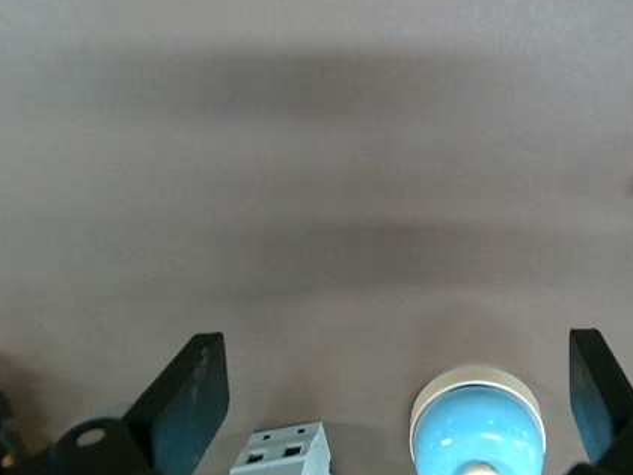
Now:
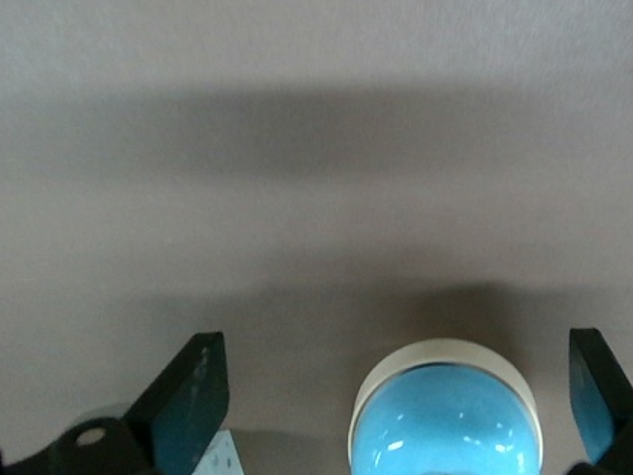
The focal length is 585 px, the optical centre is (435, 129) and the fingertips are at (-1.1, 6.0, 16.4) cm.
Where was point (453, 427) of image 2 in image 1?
[485, 428]
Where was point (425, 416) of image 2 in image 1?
[466, 421]
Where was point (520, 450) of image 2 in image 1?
[531, 445]
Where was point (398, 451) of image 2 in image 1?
[449, 446]
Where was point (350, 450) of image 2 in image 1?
[411, 442]
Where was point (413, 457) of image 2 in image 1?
[460, 450]
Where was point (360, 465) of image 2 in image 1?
[421, 454]
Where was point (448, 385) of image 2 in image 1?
[480, 399]
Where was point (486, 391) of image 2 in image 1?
[507, 405]
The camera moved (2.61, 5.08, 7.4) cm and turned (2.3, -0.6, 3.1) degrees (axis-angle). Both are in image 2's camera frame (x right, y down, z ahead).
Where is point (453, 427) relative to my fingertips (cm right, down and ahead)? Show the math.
Same point in image 1: (485, 428)
Lens distortion: small
Corrected for the turn = (485, 428) rotated by (-2.3, 0.6, -3.1) degrees = (509, 455)
Disparity in x = 509 - 453 = 56 px
Pixels from centre = 509 - 435 = 74 px
Depth = (focal length * move right - pixels from centre * move ahead) / disparity = (585 * 2.61 - 74 * 7.4) / 56 = (1526.85 - 547.6) / 56 = 979.25 / 56 = 17.5 cm
Right of the camera = (x - centre x) * depth / focal length = (453 - 435) * 17.5 / 585 = 0.5 cm
Down from the camera = (y - centre y) * depth / focal length = (427 - 129) * 17.5 / 585 = 8.9 cm
Offset = (right, down, depth) - fingertips = (0.5, 8.9, 17.5) - (-1.1, 6.0, 16.4) = (1.6, 2.9, 1.1) cm
Between the fingers? no
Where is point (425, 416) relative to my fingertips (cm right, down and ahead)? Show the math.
Same point in image 1: (466, 421)
Lens distortion: small
Corrected for the turn = (466, 421) rotated by (-2.3, 0.6, -3.1) degrees = (490, 449)
Disparity in x = 490 - 425 = 65 px
Pixels from centre = 490 - 435 = 55 px
Depth = (focal length * move right - pixels from centre * move ahead) / disparity = (585 * 2.61 - 55 * 7.4) / 65 = (1526.85 - 407) / 65 = 1119.85 / 65 = 17.2 cm
Right of the camera = (x - centre x) * depth / focal length = (425 - 435) * 17.2 / 585 = -0.3 cm
Down from the camera = (y - centre y) * depth / focal length = (416 - 129) * 17.2 / 585 = 8.4 cm
Offset = (right, down, depth) - fingertips = (-0.3, 8.4, 17.2) - (-1.1, 6.0, 16.4) = (0.8, 2.4, 0.8) cm
Between the fingers? no
